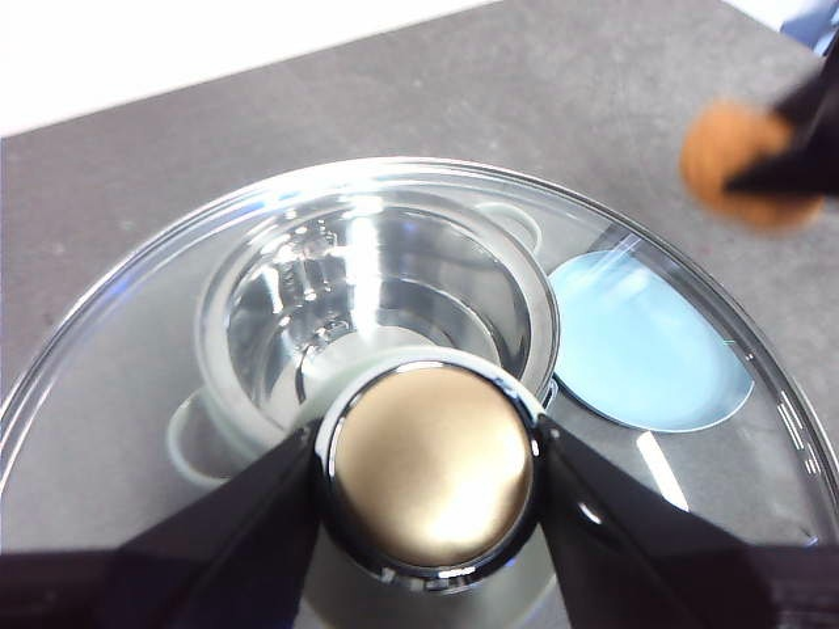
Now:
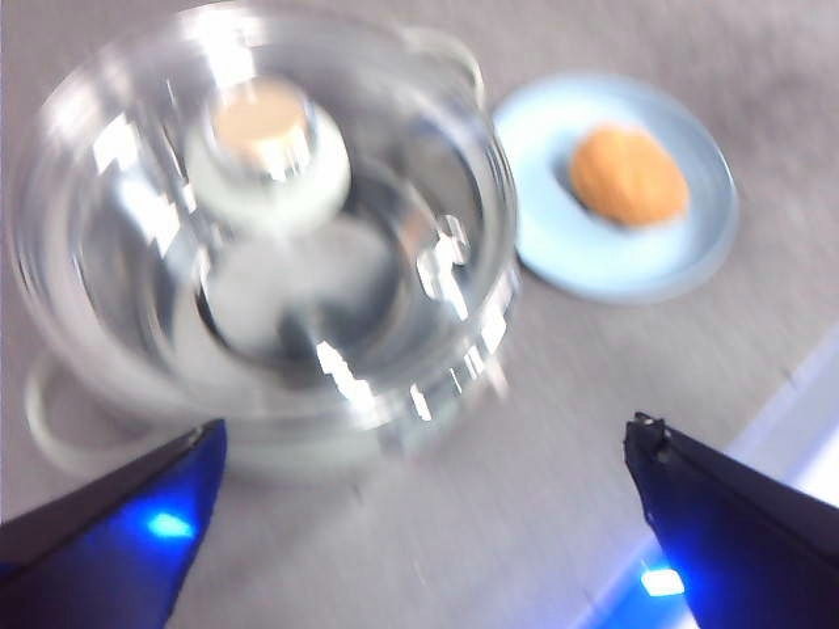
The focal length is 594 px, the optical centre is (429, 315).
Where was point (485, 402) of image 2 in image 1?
hidden
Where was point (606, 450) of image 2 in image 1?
hidden
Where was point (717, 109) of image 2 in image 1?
[752, 291]
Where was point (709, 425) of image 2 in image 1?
hidden
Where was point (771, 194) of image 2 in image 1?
[800, 368]
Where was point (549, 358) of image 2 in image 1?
hidden
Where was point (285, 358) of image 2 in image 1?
hidden
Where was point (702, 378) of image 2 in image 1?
[729, 522]
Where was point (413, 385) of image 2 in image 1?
hidden
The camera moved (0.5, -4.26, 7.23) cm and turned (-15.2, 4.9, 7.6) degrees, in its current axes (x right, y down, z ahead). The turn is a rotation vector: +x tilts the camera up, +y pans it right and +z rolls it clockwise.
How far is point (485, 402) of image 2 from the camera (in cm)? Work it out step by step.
Match in image 1: hidden, so can't triangulate
Estimated depth ≈ 40.8 cm
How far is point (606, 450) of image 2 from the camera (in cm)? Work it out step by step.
Match in image 1: hidden, so can't triangulate
Estimated depth ≈ 40.2 cm
